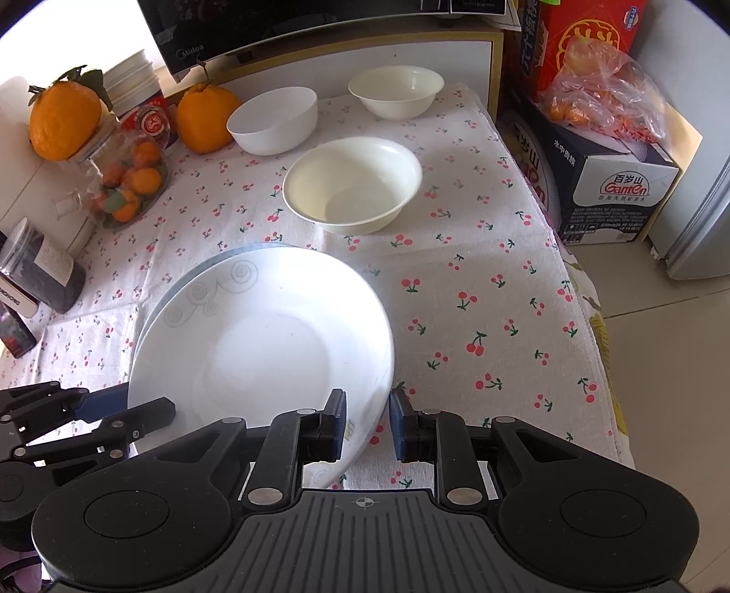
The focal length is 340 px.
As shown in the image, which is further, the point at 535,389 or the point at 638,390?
the point at 638,390

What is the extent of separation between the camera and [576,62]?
381mm

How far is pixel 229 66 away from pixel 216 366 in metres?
0.451

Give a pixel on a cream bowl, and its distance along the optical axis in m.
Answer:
(351, 182), 0.306 m

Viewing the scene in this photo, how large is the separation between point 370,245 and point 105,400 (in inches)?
9.01

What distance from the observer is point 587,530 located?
0.041 meters

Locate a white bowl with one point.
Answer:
(273, 119)

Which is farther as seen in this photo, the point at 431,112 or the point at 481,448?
the point at 431,112

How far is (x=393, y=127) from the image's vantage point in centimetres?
35.4

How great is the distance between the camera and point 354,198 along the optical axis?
0.301 meters

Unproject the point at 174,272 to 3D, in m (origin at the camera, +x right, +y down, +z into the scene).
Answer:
(-0.187, -0.042, 0.294)

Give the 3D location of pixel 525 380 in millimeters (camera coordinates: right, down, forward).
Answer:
(106, 43, 206)

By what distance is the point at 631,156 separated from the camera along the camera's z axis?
1.311 feet

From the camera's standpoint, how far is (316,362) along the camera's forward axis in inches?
6.91

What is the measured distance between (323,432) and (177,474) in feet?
0.146

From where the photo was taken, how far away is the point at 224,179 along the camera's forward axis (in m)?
0.349

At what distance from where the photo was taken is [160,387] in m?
0.167

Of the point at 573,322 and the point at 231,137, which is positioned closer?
the point at 573,322

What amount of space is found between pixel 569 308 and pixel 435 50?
0.398 metres
